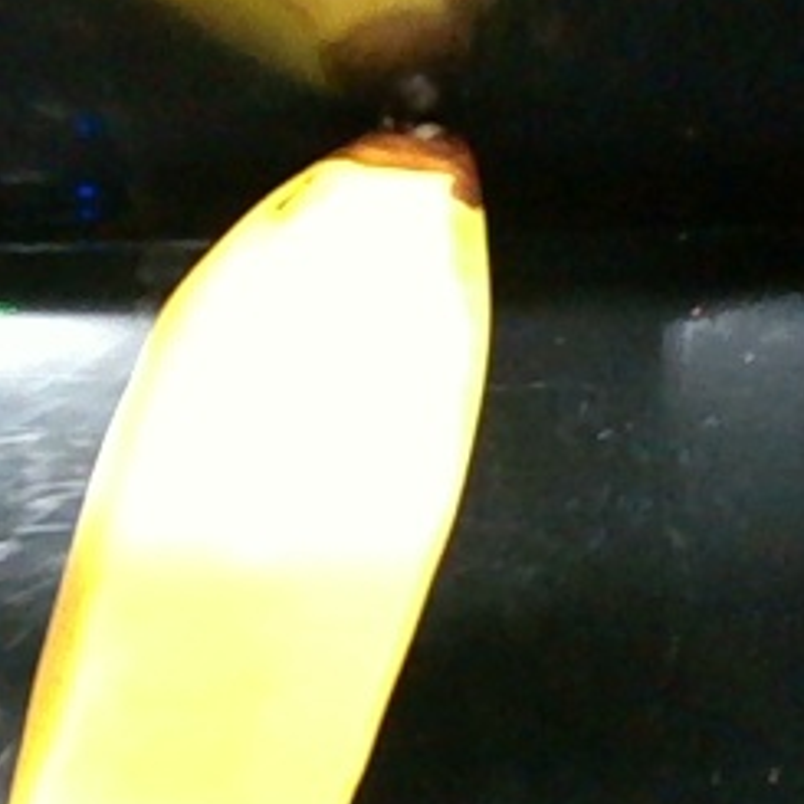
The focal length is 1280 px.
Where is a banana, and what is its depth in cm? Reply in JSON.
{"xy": [277, 484], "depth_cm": 12.1}
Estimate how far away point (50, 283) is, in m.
0.178
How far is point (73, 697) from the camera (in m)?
0.125
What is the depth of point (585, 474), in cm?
18.6
